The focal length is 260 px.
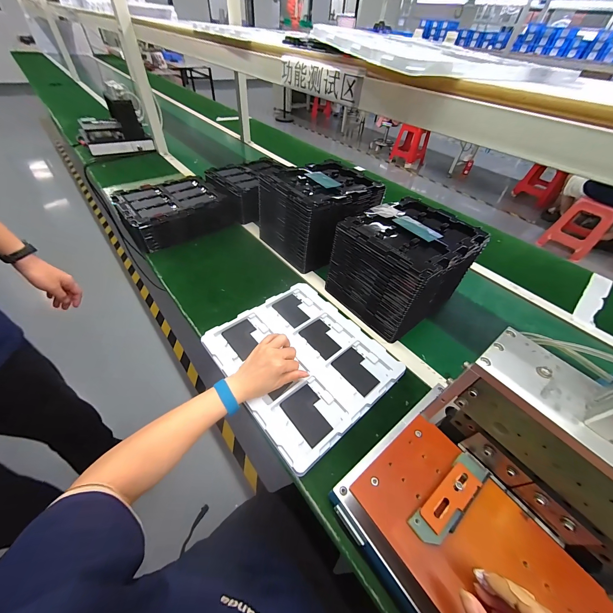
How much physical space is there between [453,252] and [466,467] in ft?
1.187

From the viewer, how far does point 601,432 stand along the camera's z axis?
214 millimetres

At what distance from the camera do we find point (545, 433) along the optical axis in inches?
9.10

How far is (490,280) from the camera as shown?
2.392 feet

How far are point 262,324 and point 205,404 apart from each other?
20.6cm

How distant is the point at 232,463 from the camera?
100.8 cm

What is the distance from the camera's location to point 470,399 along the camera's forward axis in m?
0.284

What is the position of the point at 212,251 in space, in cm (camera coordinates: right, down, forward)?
(-27.3, -16.0, 74.7)

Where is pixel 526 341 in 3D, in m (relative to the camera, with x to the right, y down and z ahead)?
(0.237, 0.038, 0.278)

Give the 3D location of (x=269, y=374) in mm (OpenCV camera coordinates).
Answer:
(-61, 112, 426)

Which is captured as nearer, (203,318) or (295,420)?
(295,420)

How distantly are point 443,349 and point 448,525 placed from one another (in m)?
0.349

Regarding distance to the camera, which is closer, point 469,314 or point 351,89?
point 351,89

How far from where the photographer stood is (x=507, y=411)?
25.4 cm

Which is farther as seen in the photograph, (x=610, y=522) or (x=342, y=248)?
(x=342, y=248)

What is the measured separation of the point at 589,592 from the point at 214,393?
18.50 inches

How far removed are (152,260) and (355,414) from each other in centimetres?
63.8

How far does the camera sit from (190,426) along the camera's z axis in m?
0.383

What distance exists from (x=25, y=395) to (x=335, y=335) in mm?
718

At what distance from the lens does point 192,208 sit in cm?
73.8

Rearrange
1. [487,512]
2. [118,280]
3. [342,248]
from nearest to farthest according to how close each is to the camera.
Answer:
[487,512] < [342,248] < [118,280]

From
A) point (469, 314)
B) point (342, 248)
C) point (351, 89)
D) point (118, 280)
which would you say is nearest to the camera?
point (351, 89)

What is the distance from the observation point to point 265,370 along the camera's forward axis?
0.426m
